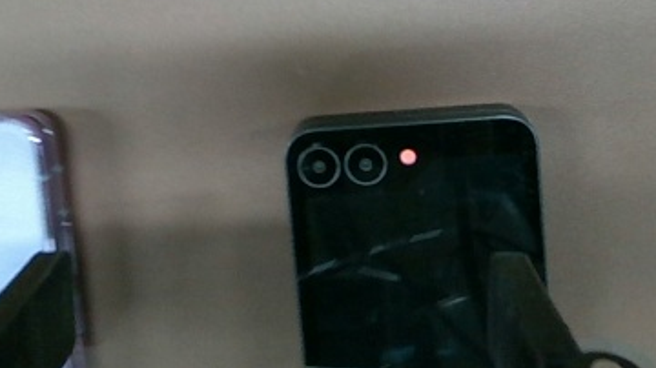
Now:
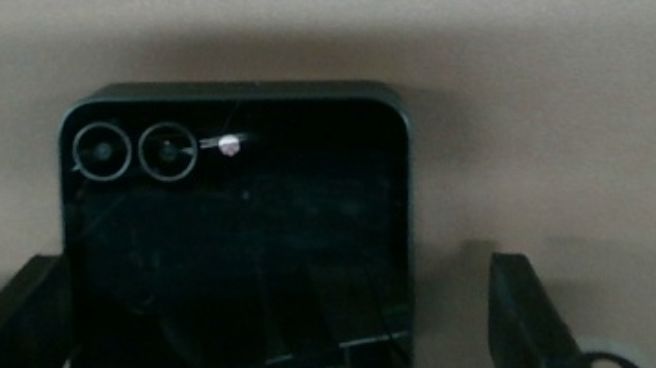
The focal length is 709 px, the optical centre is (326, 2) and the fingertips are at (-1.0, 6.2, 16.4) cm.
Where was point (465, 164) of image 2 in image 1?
[562, 139]
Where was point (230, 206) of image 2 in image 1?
[412, 201]
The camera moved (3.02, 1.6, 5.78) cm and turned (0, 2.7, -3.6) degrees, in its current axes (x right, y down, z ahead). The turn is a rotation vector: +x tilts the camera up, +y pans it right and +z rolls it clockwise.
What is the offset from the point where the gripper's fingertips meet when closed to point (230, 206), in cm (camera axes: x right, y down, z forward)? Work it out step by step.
Match in image 1: (412, 201)
Lens distortion: small
With the camera's turn undone = (412, 201) rotated by (0, -2.7, 3.6) degrees = (366, 204)
Shift in x = 366 - 230 = 136 px
Pixels from centre = 366 - 326 = 40 px
Depth = (focal length × move right - pixels from centre × move ahead) / shift = (709 × 3.02 - 40 × 5.78) / 136 = (2141.18 - 231.2) / 136 = 1909.98 / 136 = 14.0 cm
Right of the camera = (x - centre x) × depth / focal length = (230 - 326) × 14.0 / 709 = -1.9 cm
Down from the camera = (y - centre y) × depth / focal length = (206 - 2) × 14.0 / 709 = 4.0 cm
Offset = (right, down, depth) - fingertips = (-1.9, 4.0, 14.0) - (-1.0, 6.2, 16.4) = (-0.9, -2.2, -2.4) cm
Between the fingers? no
